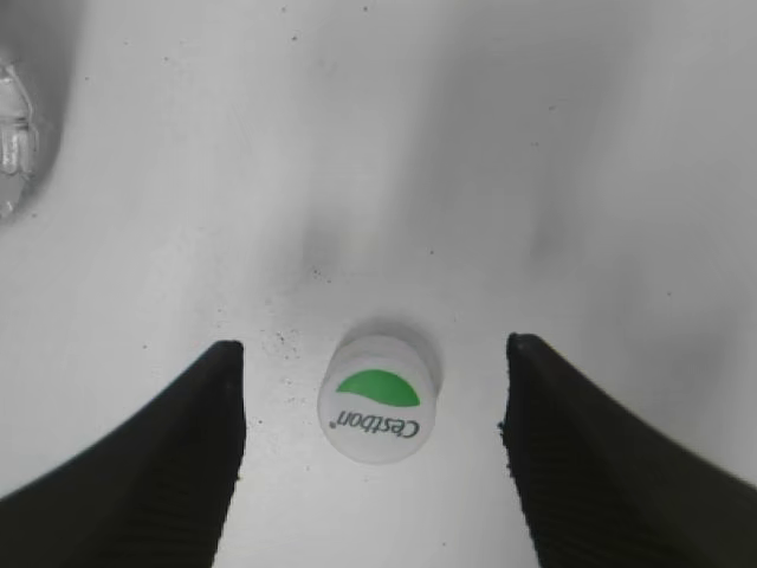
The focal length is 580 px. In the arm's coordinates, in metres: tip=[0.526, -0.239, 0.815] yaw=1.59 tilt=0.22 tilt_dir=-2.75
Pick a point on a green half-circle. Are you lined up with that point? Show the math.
Green half-circle: pixel (387, 389)
Spot straight below the gripper: (383, 329)
Offset right in the picture ≈ 0.002 m
Offset up in the picture ≈ -0.012 m
Picture right, in the arm's axes = (cos(yaw), sin(yaw)) = (cos(1.59), sin(1.59)) = (-0.019, 1.000)
Picture up, in the arm's axes = (-sin(yaw), cos(yaw)) = (-1.000, -0.019)
Move = offset right × picture right + offset up × picture up = 0.002 × (-0.019, 1.000) + (-0.012) × (-1.000, -0.019) = (0.012, 0.002) m
New position = tip + move = (0.526, -0.239) + (0.012, 0.002) = (0.538, -0.237) m
Length of the move = √(0.012² + 0.002²) = 0.012 m
Lined up (within 0.02 m)? 0.012 < 0.02, so yes
